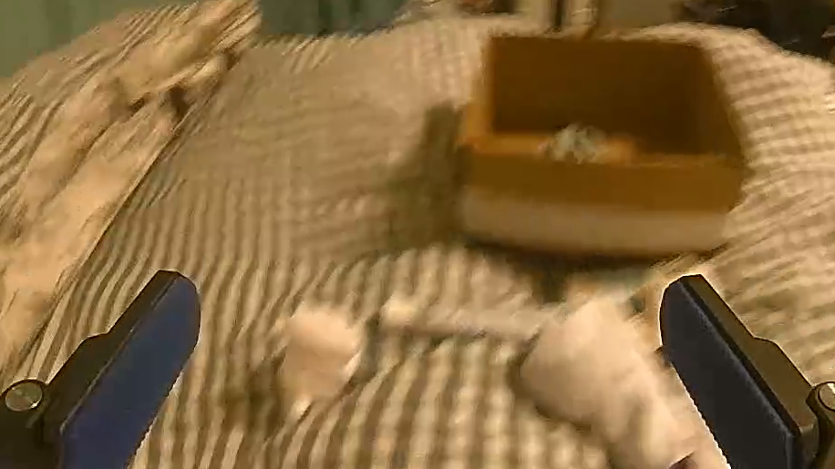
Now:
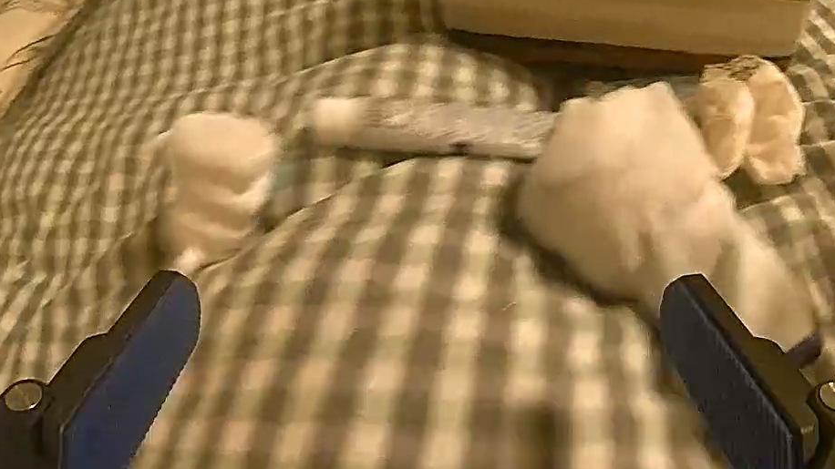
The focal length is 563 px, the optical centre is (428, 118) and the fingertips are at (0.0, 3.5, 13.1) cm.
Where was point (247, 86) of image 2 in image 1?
[308, 268]
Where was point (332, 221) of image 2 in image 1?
[403, 384]
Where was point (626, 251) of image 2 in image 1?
[588, 403]
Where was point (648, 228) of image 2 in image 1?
[600, 390]
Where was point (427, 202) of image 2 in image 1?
[464, 372]
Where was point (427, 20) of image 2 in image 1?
[450, 224]
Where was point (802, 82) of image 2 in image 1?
[722, 271]
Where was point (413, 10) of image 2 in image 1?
[438, 215]
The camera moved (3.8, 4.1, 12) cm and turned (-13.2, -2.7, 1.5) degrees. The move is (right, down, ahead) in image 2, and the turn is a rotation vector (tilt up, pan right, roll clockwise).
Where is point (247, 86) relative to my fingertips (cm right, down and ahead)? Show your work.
Match in image 1: (308, 268)
Lens distortion: small
Corrected for the turn = (308, 268) rotated by (13.2, 2.7, -1.5) degrees = (341, 137)
Parallax in x = 341 − 247 = 94 px
Pixels from centre = 341 − 428 = -87 px
Depth = (focal length × move right − pixels from centre × move ahead) ÷ parallax = (563 × 3.8 − (-87) × 12) ÷ 94 = (2139.4 − (-1044)) ÷ 94 = 3183.4 ÷ 94 = 33.9 cm
Right of the camera ≈ -11.3 cm
Down from the camera ≈ -2.0 cm
Offset = (right, down, depth) − fingertips = (-11.3, -2.0, 33.9) − (0.0, 3.5, 13.1) = (-11.3, -5.5, 20.8) cm
Between the fingers? no
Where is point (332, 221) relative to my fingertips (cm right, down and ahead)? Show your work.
Match in image 1: (403, 384)
Lens distortion: large, but it mostly cancels out here
Corrected for the turn = (403, 384) rotated by (13.2, 2.7, -1.5) degrees = (435, 239)
Parallax in x = 435 − 332 = 103 px
Pixels from centre = 435 − 428 = 7 px
Depth = (focal length × move right − pixels from centre × move ahead) ÷ parallax = (563 × 3.8 − 7 × 12) ÷ 103 = (2139.4 − 84) ÷ 103 = 2055.4 ÷ 103 = 20.0 cm
Right of the camera ≈ -3.5 cm
Down from the camera ≈ 3.8 cm
Offset = (right, down, depth) − fingertips = (-3.5, 3.8, 20.0) − (0.0, 3.5, 13.1) = (-3.5, 0.3, 6.9) cm
Between the fingers? no
